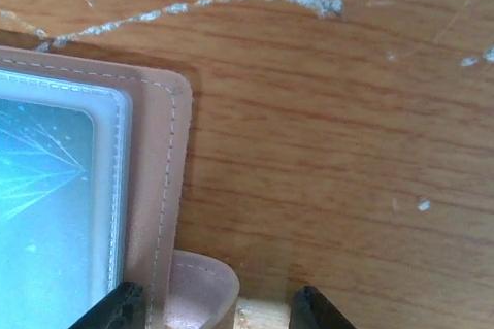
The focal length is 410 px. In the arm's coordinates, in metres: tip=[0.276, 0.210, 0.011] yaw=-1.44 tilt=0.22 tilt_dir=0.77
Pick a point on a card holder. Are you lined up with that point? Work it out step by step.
Card holder: at (191, 289)
Spot straight below the gripper: (221, 300)
Gap right in the image ≈ -0.008 m
Gap up in the image ≈ 0.003 m
Image right, in the arm's axes = (cos(yaw), sin(yaw)) = (cos(-1.44), sin(-1.44)) = (0.130, -0.991)
Image up, in the arm's axes = (-sin(yaw), cos(yaw)) = (0.991, 0.130)
Move = gap right × image right + gap up × image up = -0.008 × (0.130, -0.991) + 0.003 × (0.991, 0.130) = (0.002, 0.008) m
Goal = tip + move = (0.276, 0.210) + (0.002, 0.008) = (0.278, 0.218) m
Length of the move = √(0.002² + 0.008²) = 0.008 m
Lined up (within 0.02 m)? 0.008 < 0.02, so yes
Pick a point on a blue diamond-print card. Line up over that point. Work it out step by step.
Blue diamond-print card: at (7, 162)
Spot straight below the gripper: (221, 300)
Gap right in the image ≈ -0.043 m
Gap up in the image ≈ 0.036 m
Image right, in the arm's axes = (cos(yaw), sin(yaw)) = (cos(-1.44), sin(-1.44)) = (0.130, -0.991)
Image up, in the arm's axes = (-sin(yaw), cos(yaw)) = (0.991, 0.130)
Move = gap right × image right + gap up × image up = -0.043 × (0.130, -0.991) + 0.036 × (0.991, 0.130) = (0.030, 0.047) m
Goal = tip + move = (0.276, 0.210) + (0.030, 0.047) = (0.306, 0.257) m
Length of the move = √(0.030² + 0.047²) = 0.056 m
Lined up to begin with (within 0.02 m)? 0.056 ≥ 0.02, so no
